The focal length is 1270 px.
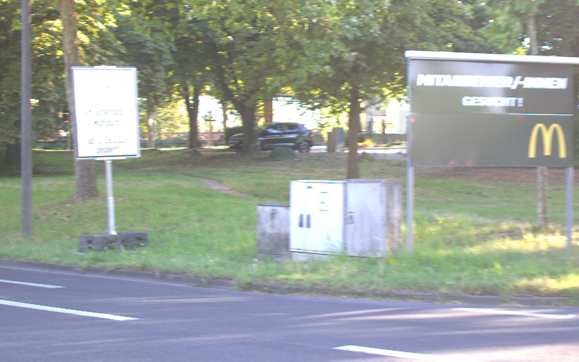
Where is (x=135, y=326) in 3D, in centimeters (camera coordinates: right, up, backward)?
(-160, -150, -1320)

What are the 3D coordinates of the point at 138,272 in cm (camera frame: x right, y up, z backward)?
(-234, -140, -1964)

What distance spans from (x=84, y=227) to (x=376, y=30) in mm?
10630

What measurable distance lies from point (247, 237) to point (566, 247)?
18.0 ft

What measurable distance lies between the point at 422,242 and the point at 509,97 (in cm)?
333

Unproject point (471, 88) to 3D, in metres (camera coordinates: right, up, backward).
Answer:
(2.55, 1.29, -17.84)

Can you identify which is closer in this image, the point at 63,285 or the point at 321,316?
the point at 321,316

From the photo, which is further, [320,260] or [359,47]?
[359,47]

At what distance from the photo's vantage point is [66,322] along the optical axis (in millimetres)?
13342

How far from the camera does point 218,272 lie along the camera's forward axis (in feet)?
60.1

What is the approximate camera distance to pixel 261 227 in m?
23.6

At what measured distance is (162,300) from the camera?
637 inches

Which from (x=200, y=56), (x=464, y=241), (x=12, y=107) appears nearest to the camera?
(x=464, y=241)

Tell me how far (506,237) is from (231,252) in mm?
4443

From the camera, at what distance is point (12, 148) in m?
51.6

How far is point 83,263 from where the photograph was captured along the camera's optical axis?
2096 centimetres

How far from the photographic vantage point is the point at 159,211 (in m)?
27.5

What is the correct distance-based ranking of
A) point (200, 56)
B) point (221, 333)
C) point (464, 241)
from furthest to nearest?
point (200, 56)
point (464, 241)
point (221, 333)

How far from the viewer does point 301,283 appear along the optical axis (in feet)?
55.9

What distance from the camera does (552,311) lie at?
48.2 ft

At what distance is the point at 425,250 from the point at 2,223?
12993 millimetres

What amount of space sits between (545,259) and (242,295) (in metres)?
4.27

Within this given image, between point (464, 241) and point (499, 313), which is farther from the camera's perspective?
point (464, 241)
